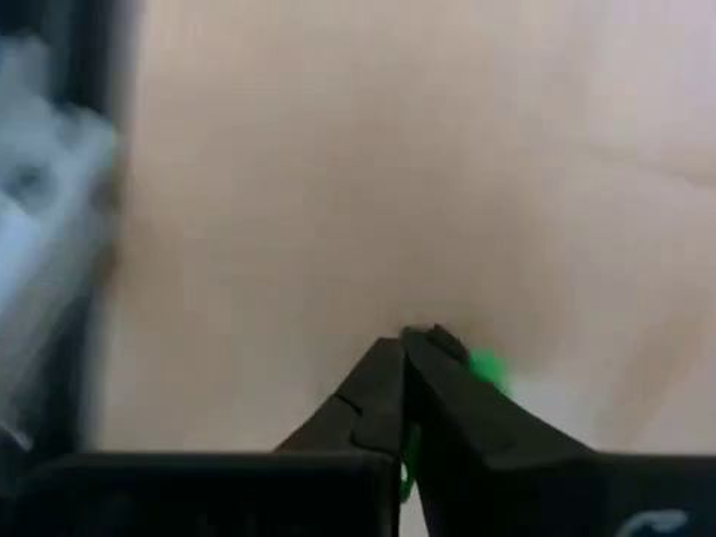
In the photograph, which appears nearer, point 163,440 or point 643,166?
point 643,166

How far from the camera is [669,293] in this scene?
78mm

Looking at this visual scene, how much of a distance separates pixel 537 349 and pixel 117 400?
75 millimetres

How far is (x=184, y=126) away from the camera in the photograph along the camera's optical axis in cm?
7.1

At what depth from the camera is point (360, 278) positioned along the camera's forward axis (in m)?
0.078

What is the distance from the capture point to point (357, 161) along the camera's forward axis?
7.2cm

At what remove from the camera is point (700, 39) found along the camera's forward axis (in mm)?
66

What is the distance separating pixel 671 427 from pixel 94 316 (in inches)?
4.09

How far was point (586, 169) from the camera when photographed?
0.234 ft

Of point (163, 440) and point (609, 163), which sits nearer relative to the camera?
point (609, 163)

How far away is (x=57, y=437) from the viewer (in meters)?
0.092

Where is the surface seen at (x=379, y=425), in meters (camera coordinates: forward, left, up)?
(0.065, -0.003, -0.021)

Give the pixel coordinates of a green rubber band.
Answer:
(485, 367)

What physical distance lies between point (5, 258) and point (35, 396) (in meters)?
0.027

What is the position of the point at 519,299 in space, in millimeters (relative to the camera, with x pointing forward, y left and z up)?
(79, -26, -5)

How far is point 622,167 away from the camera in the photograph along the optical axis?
7.1cm

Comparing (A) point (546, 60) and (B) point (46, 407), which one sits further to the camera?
(B) point (46, 407)
